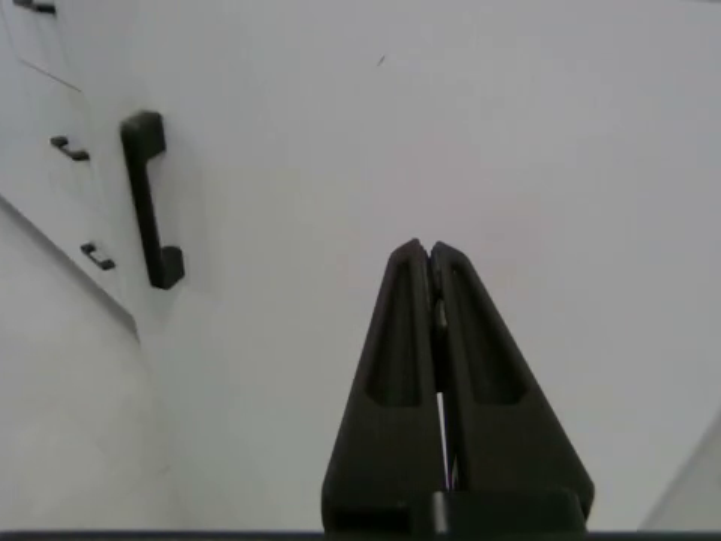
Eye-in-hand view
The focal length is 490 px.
Query: Calculate the distance from pixel column 657, row 340 to pixel column 533, row 298. In centimeters, please. Just the number.
Result: 8.6
Query: Find the distance between pixel column 657, row 340 and the camera. In centimeters, please. Just the number.
Result: 31.3
Query: Give me the range from the camera to pixel column 679, row 126. In centimeters, please. Just the number.
Result: 25.9
Query: From the camera's viewpoint, is pixel column 633, row 501 closer in than pixel column 688, row 209? Answer yes or no.
Result: no
Query: Estimate depth: pixel column 685, row 60. In centimeters, please. Just the number.
Result: 24.9
Query: distance from camera to pixel column 646, row 39? In centimeters, please. Just the number.
Result: 25.5
Query: How far into the scene is pixel column 533, row 298, counting from the camera? In centimeters, please. Just the number.
Result: 35.6
